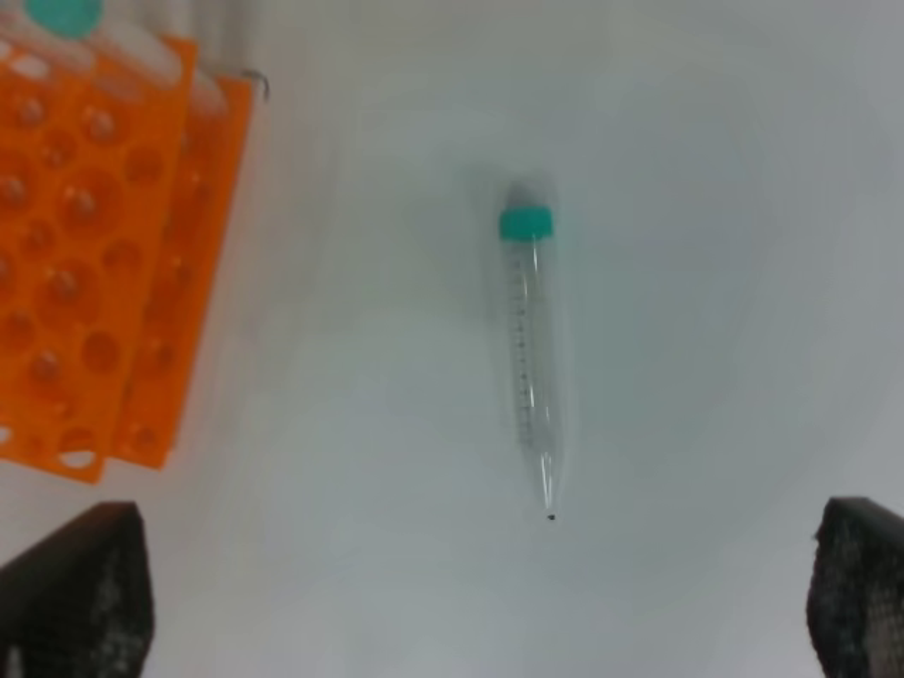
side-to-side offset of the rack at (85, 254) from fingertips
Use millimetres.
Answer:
Left by 136 millimetres.
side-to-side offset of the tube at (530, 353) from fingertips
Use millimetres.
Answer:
Right by 35 millimetres.
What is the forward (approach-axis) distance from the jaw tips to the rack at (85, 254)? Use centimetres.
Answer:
22.2 centimetres.
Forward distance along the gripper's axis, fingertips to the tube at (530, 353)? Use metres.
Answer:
0.223 metres.
